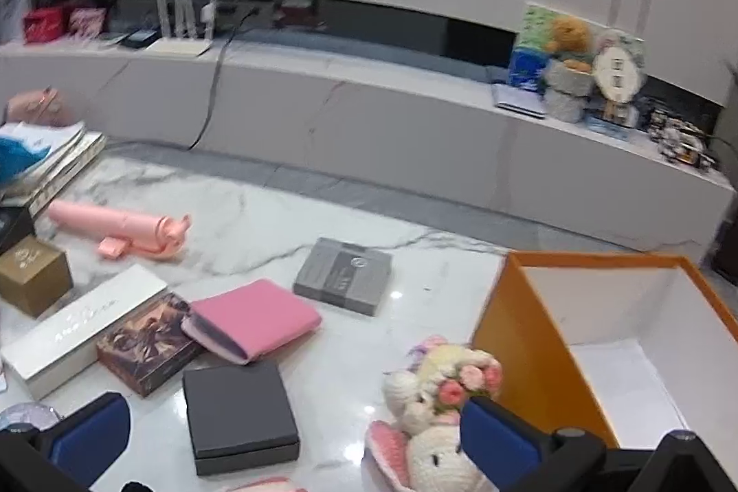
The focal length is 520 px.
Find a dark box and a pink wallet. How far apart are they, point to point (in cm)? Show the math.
Dark box: at (242, 425), depth ≈ 34.9 cm
Pink wallet: at (242, 323), depth ≈ 42.6 cm
Gap across the image ≈ 6.5 cm
Depth gap = 42.6 - 34.9 = 7.7 cm
Straight-line distance = sqrt(gap across the image^2 + depth gap^2) = sqrt(6.5^2 + 7.7^2) = 10.1 cm
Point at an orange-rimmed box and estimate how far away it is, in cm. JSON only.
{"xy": [624, 348], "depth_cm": 44.7}
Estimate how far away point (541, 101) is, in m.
1.259
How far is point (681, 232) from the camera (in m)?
1.222
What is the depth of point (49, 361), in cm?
38.0
